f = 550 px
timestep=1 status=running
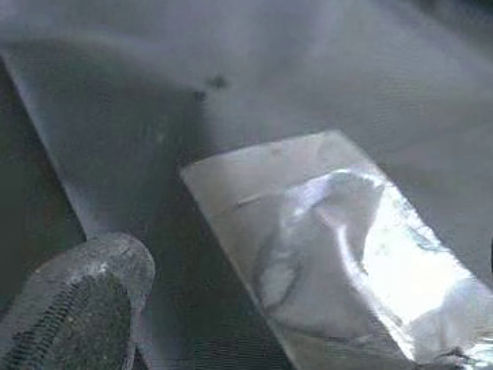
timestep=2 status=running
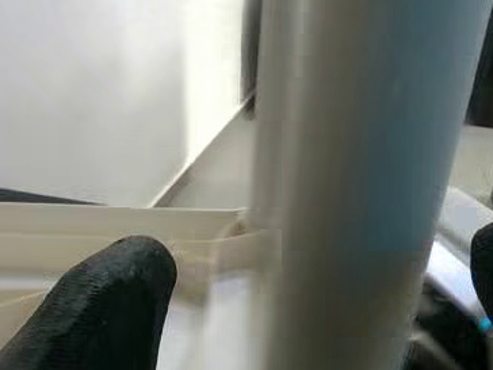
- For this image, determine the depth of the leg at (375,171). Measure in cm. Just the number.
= 7.7
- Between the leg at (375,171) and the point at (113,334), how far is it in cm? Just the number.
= 4.2
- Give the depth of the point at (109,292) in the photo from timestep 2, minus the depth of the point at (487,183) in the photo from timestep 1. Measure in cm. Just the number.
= -11.5
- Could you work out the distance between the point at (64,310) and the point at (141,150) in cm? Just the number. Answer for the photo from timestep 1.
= 13.4
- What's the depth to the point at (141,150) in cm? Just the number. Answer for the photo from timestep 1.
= 20.3
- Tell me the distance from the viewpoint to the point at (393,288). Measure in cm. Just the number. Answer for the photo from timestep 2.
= 8.8
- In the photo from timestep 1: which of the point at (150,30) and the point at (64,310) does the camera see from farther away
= point at (150,30)
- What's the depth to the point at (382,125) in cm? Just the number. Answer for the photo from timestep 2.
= 7.3
